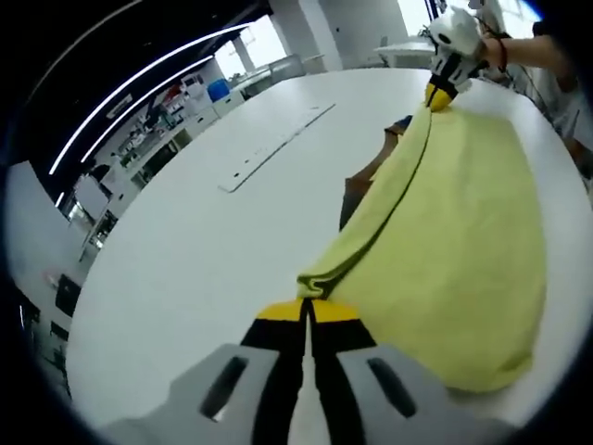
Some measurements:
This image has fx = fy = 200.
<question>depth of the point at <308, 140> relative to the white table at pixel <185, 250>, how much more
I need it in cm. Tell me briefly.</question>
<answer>That's about 6.9 centimeters.</answer>
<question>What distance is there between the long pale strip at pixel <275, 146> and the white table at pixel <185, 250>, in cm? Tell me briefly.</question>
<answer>Straight line: 22.3 centimeters.</answer>
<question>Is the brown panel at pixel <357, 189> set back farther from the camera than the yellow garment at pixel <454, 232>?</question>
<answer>yes</answer>
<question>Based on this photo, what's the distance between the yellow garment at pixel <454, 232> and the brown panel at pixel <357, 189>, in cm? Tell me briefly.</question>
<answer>That's roughly 9.9 centimeters.</answer>
